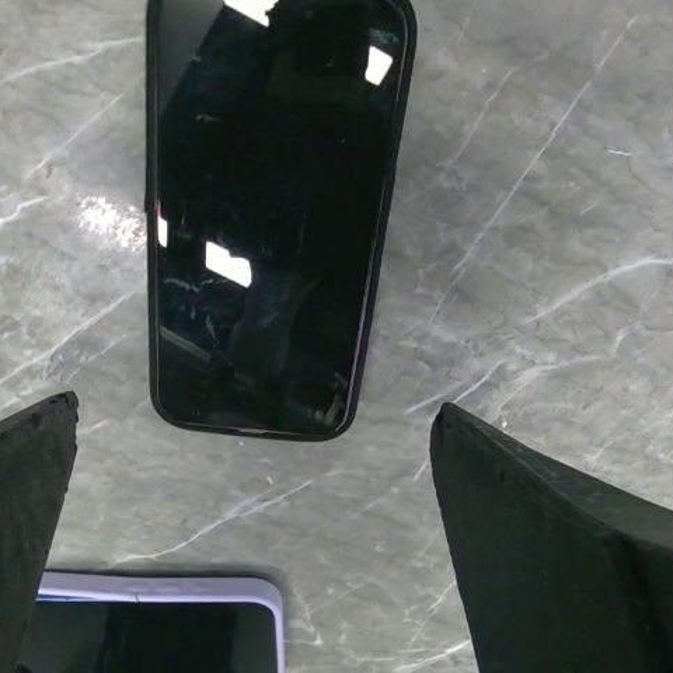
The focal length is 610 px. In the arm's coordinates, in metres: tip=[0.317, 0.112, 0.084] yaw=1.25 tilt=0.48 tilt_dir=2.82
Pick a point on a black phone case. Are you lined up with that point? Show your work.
Black phone case: at (198, 428)
Where the gripper would land: (260, 318)
Gap right in the image ~ -0.024 m
Gap up in the image ~ -0.045 m
Image right, in the arm's axes = (cos(yaw), sin(yaw)) = (cos(1.25), sin(1.25)) = (0.315, 0.949)
Image up, in the arm's axes = (-sin(yaw), cos(yaw)) = (-0.949, 0.315)
Move = gap right * image right + gap up * image up = -0.024 * (0.315, 0.949) + (-0.045) * (-0.949, 0.315) = (0.035, -0.037) m
Goal = tip + move = (0.317, 0.112) + (0.035, -0.037) = (0.352, 0.075) m
Length of the move = sqrt(0.035**2 + (-0.037)**2) = 0.051 m
Lined up (within 0.02 m)? 0.051 >= 0.02, so no
